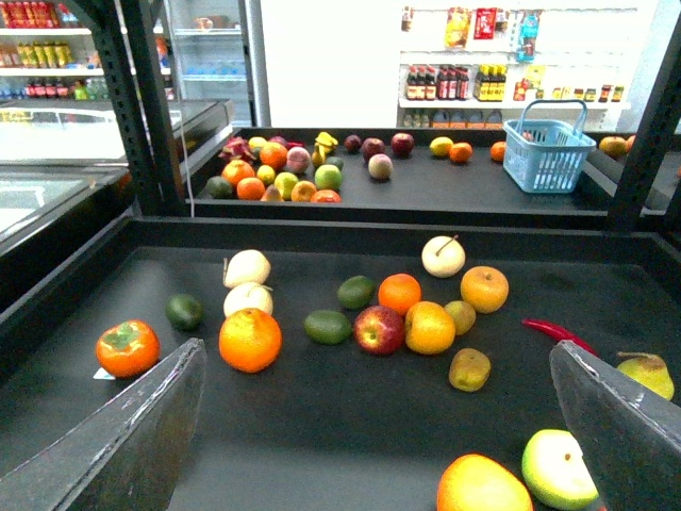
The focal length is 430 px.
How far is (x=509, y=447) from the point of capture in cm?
54.7

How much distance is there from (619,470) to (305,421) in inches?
21.72

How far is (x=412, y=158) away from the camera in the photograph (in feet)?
5.167

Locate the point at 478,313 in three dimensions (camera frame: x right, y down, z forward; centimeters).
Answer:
(25.6, 9.8, 78.9)

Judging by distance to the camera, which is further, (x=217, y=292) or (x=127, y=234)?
(x=127, y=234)

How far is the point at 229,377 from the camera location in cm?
65.7

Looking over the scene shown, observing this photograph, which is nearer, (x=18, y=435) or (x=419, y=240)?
(x=18, y=435)

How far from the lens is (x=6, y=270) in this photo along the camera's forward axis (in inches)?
28.39

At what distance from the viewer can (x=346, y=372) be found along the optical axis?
2.182 ft

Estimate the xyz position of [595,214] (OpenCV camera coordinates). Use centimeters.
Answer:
(61.0, -11.1, 100.9)

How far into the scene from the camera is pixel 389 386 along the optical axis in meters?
0.639

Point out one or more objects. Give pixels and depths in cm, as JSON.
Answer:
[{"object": "orange persimmon", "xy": [129, 345], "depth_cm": 63.1}, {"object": "red apple", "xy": [378, 329], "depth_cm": 66.9}]

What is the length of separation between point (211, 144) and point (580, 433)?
5.386 feet

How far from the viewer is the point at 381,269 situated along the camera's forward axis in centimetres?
91.9

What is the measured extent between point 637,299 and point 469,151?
2.807 ft

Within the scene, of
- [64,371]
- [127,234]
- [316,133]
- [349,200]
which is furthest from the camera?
[316,133]

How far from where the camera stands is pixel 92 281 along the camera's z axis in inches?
33.60

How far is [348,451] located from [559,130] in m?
1.322
